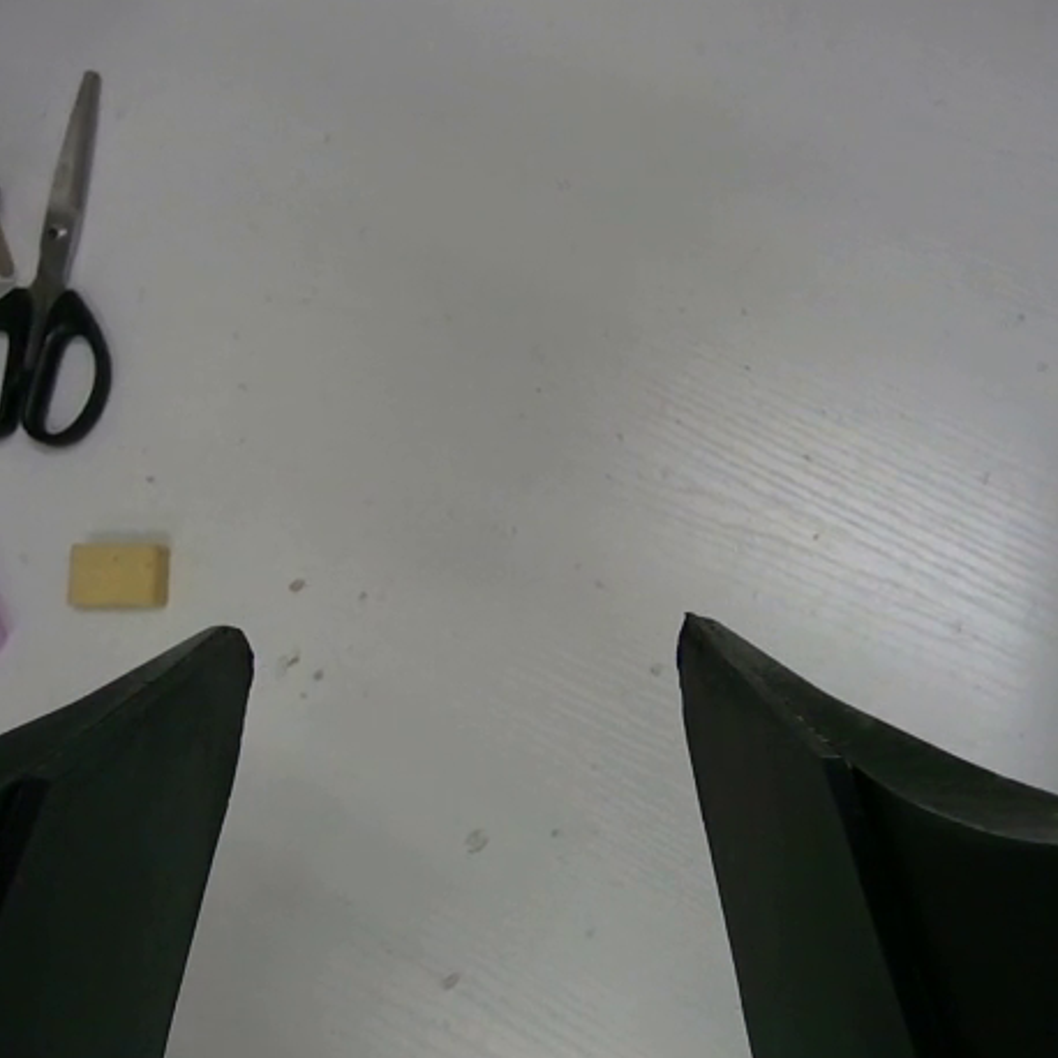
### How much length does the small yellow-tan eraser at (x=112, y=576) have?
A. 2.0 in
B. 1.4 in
B

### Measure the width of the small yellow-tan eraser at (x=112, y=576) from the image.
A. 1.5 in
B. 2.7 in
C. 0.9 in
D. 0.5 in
C

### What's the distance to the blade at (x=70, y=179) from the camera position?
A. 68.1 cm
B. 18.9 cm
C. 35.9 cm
C

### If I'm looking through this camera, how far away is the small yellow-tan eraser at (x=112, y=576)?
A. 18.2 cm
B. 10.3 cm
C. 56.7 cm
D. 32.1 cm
D

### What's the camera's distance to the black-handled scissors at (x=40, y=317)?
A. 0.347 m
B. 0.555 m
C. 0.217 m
A

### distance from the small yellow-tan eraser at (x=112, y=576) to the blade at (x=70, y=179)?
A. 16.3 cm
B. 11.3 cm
A

